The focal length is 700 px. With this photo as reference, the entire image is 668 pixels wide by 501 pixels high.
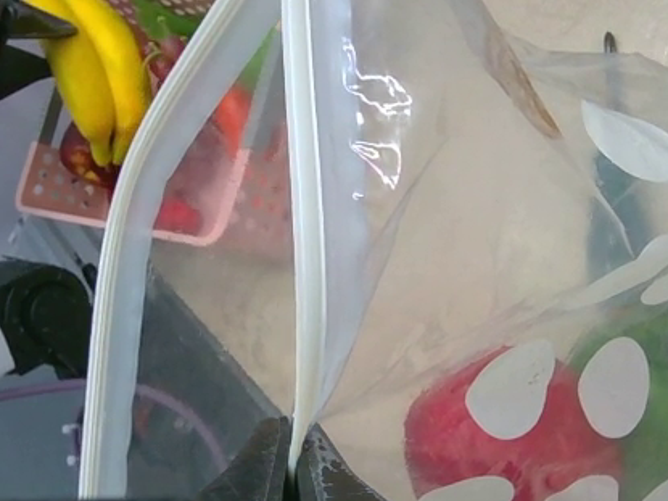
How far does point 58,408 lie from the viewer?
0.633 meters

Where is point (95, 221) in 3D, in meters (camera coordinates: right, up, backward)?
(-0.215, 0.026, -0.620)

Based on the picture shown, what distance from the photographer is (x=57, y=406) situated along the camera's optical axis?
2.080ft

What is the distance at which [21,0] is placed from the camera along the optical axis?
0.445m

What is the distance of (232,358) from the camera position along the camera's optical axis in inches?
20.44

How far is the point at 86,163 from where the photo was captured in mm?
621

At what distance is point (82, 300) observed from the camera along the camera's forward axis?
484 millimetres

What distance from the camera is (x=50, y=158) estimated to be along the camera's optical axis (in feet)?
2.064

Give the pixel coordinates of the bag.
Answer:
(573, 236)

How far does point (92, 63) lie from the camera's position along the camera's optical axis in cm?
43.7
